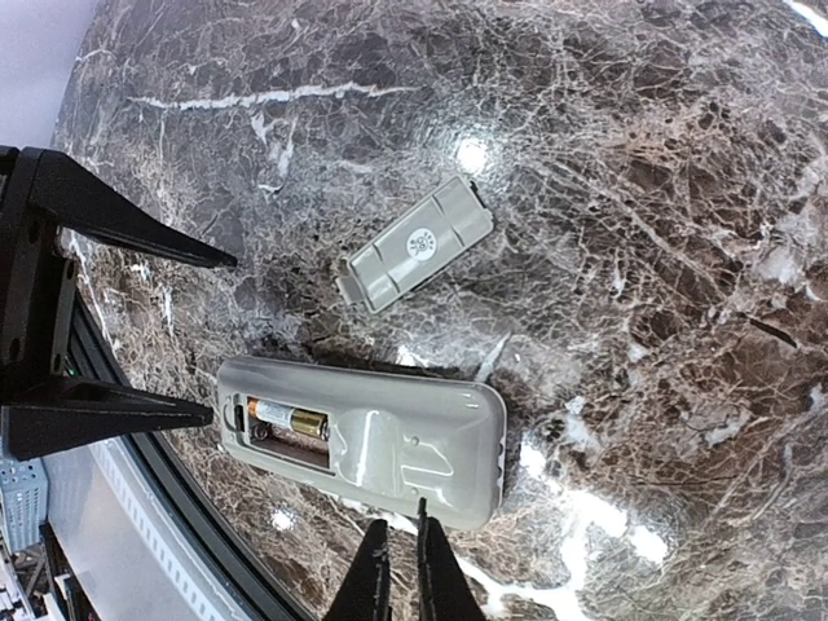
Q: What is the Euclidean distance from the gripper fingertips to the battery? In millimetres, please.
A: roughly 72 millimetres
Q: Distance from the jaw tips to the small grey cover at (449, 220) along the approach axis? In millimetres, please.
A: roughly 82 millimetres
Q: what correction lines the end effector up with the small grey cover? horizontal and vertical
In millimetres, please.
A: 15 millimetres to the right; 52 millimetres up
